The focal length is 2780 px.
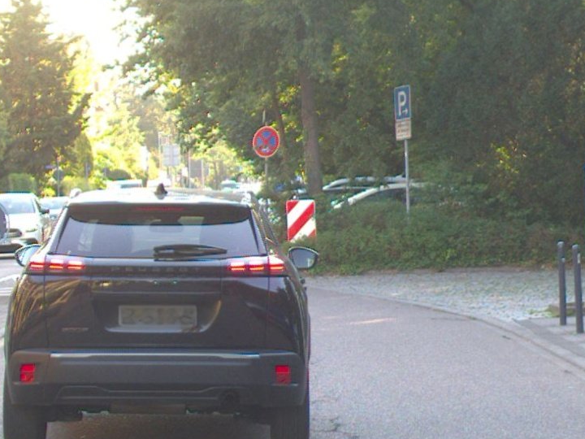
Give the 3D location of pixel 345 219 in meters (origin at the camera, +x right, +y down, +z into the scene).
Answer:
(0.96, 0.00, 50.03)

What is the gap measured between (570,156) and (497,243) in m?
2.04

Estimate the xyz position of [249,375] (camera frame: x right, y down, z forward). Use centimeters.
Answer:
(-23, 84, 1498)

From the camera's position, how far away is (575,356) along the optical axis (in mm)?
26193

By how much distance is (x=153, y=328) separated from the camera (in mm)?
15015

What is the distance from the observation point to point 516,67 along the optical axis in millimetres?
50076

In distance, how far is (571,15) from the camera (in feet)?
163

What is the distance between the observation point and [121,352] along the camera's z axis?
15099 millimetres

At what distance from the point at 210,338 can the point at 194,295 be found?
27cm

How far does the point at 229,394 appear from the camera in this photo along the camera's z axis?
15010 millimetres

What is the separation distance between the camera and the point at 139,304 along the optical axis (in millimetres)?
15017

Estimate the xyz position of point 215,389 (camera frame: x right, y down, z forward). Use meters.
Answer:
(-0.42, 0.92, 15.06)

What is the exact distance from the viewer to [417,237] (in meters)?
49.7

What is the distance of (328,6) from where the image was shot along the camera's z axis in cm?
4790

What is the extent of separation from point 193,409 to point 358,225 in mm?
35175
